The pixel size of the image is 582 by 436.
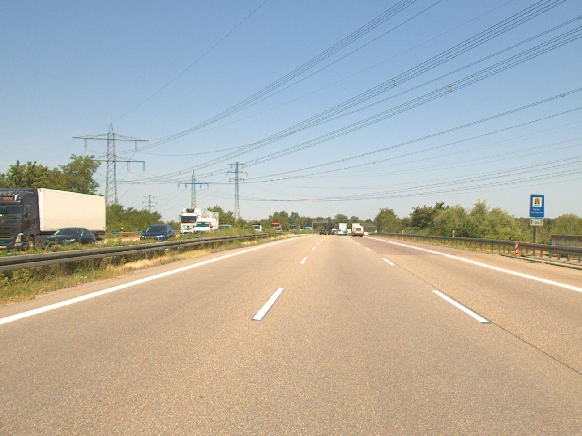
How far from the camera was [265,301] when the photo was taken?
47.2 ft

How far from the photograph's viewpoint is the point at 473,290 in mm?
17345

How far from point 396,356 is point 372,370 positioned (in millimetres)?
883

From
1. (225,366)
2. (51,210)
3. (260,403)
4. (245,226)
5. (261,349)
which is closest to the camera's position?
(260,403)

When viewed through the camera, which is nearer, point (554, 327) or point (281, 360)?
point (281, 360)

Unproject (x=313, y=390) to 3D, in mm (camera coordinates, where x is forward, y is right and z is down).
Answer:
(6641, 209, 1513)

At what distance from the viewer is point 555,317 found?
12084mm

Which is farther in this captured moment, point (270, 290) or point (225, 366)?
point (270, 290)

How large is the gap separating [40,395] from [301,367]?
2.60 m

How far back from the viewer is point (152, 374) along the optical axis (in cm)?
743

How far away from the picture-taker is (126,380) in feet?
23.6

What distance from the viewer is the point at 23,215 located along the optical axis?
48.1 metres

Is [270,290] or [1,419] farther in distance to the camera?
[270,290]

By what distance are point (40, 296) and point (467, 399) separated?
11.8 meters

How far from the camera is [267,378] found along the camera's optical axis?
7200 mm

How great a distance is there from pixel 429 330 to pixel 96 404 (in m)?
5.80

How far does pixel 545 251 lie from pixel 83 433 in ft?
113

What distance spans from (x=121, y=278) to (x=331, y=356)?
42.3 ft

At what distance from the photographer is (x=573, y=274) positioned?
897 inches

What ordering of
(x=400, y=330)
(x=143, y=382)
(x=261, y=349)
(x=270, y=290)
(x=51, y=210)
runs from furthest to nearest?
1. (x=51, y=210)
2. (x=270, y=290)
3. (x=400, y=330)
4. (x=261, y=349)
5. (x=143, y=382)

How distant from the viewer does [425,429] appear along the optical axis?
17.5 ft

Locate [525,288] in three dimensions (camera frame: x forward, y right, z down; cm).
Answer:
(1759, 582, 168)

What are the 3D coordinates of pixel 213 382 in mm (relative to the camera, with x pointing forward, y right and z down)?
(7045, -739, 1514)
